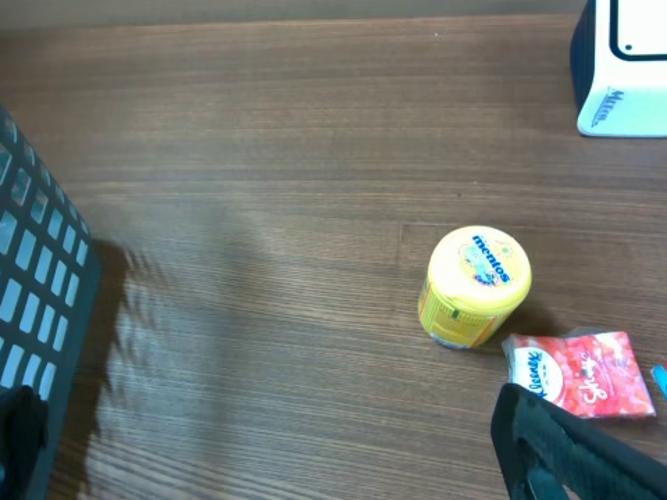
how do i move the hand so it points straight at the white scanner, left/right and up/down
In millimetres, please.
Right: 294 millimeters / up: 64 millimeters

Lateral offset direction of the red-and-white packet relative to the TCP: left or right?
Right

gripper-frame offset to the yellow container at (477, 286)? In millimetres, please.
Right: 120 millimeters / down: 59 millimeters / forward: 152 millimeters

